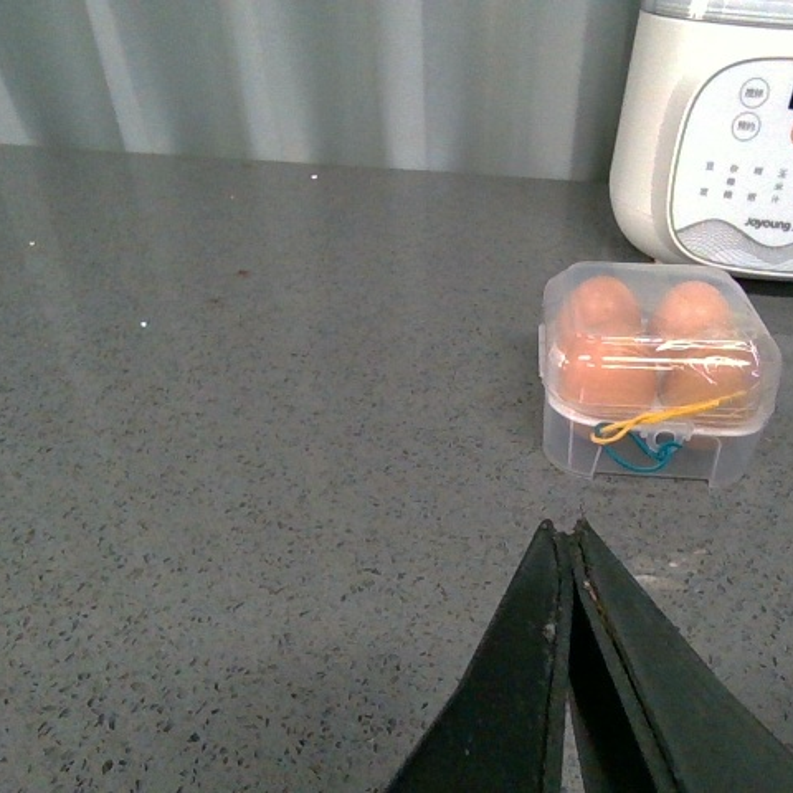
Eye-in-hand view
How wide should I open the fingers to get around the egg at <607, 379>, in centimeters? 4.0 centimeters.
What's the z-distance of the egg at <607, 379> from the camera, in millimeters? 272 millimeters.
